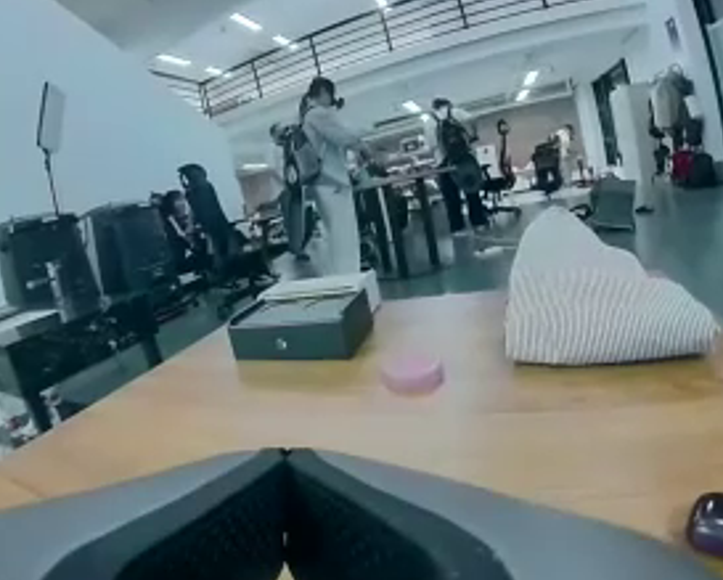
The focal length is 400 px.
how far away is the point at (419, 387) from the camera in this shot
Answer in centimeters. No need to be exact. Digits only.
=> 53
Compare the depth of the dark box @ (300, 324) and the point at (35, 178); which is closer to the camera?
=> dark box @ (300, 324)
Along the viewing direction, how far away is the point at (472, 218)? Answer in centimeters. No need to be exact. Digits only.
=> 438
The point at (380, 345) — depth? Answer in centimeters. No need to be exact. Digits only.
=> 70
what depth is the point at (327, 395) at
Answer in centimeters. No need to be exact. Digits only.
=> 56
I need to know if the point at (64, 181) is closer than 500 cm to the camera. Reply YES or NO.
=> YES.
